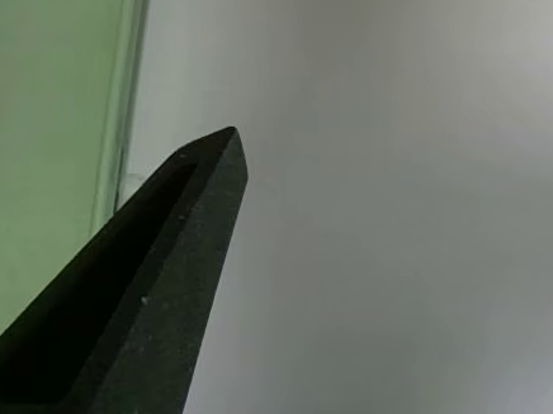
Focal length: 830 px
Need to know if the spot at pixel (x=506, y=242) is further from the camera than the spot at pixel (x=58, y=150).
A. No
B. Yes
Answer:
A. No
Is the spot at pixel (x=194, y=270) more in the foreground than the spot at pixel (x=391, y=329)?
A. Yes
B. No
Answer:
A. Yes
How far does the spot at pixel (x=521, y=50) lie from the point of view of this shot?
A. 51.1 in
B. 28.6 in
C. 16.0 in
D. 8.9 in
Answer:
D. 8.9 in
